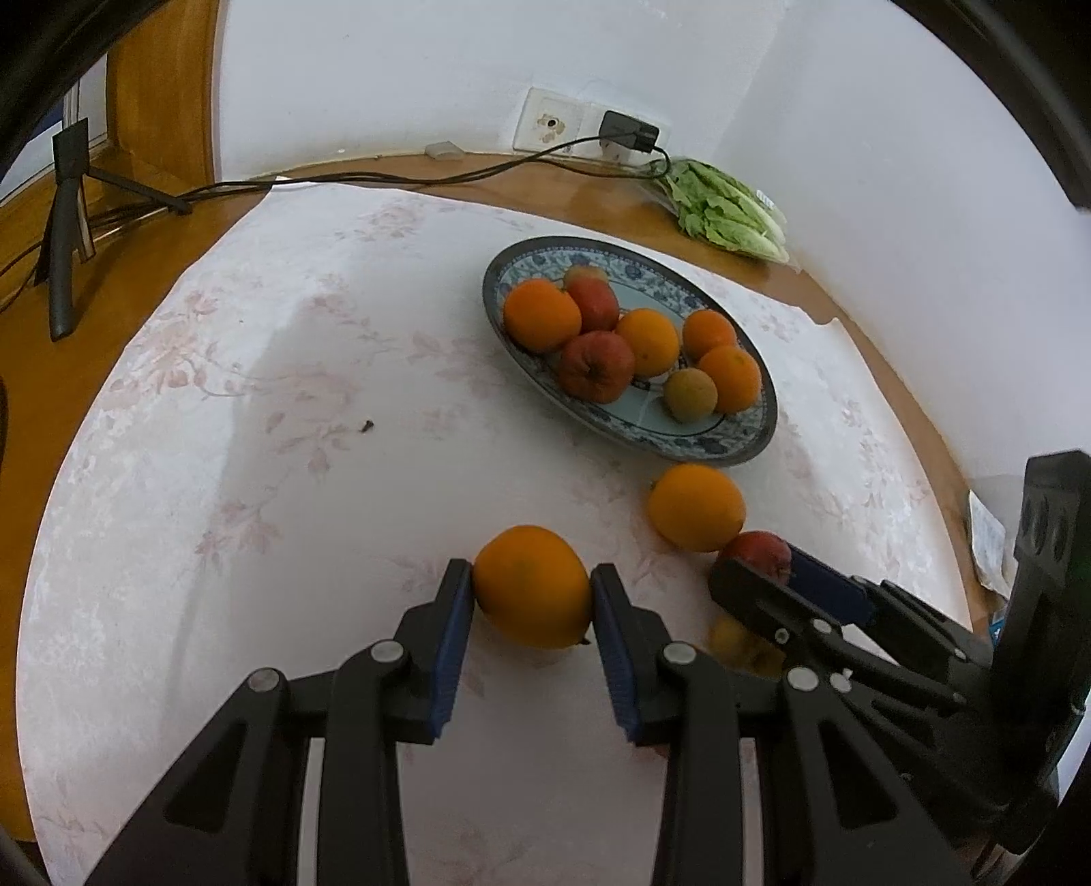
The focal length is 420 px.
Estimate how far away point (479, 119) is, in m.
0.342
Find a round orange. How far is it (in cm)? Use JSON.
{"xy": [532, 585], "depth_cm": 10.6}
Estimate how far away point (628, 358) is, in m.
0.167
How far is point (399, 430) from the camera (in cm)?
15.4
